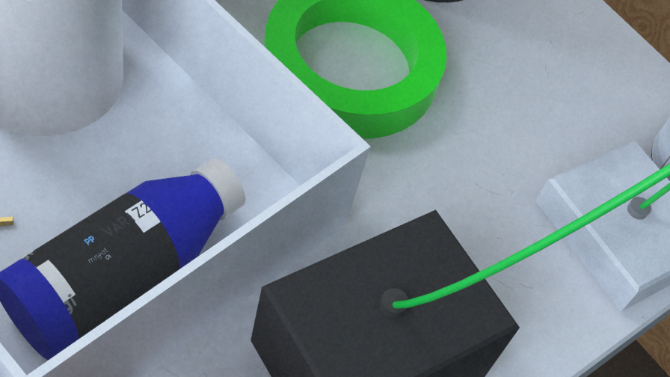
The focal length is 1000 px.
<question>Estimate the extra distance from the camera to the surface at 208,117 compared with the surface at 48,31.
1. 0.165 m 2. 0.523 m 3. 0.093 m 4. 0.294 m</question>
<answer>3</answer>
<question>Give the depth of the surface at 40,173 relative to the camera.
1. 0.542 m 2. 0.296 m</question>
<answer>1</answer>
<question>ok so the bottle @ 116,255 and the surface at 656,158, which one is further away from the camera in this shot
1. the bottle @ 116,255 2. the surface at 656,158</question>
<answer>2</answer>
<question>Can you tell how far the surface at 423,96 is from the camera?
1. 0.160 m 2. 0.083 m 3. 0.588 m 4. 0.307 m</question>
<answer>3</answer>
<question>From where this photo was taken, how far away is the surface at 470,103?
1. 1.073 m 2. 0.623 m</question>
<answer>2</answer>
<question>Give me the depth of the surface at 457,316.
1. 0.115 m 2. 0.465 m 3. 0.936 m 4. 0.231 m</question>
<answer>2</answer>
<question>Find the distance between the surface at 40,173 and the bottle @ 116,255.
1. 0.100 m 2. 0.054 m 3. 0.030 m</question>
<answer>1</answer>
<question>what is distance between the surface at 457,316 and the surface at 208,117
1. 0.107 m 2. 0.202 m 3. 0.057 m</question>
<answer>2</answer>
